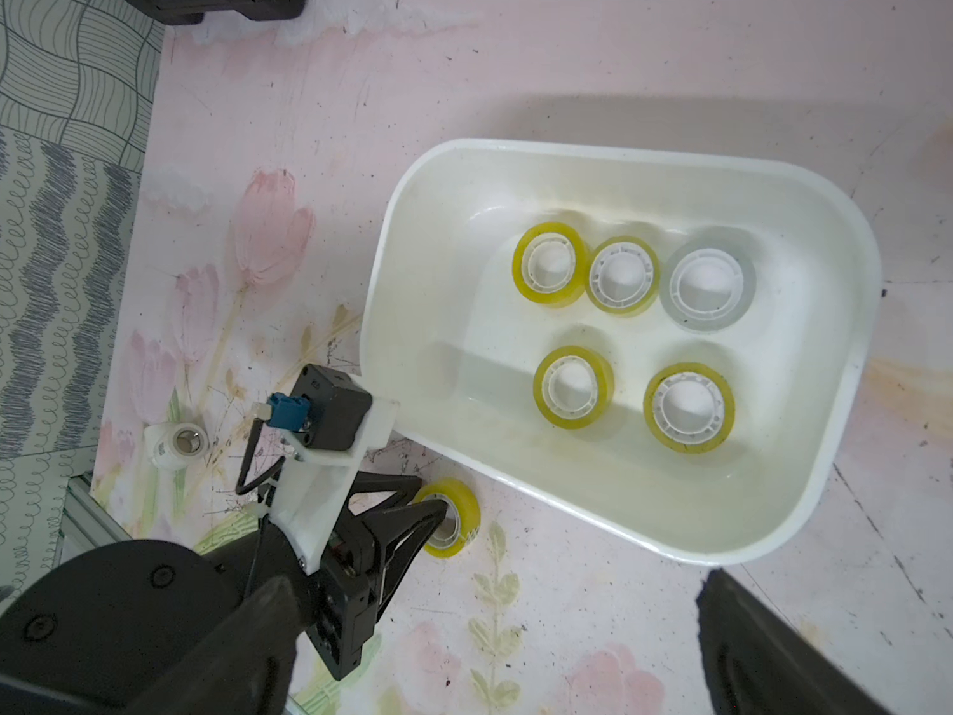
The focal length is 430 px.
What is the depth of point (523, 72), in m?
0.298
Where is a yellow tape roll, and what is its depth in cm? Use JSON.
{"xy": [572, 381], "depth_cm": 27.5}
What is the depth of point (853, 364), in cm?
16.3
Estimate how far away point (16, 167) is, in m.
0.455
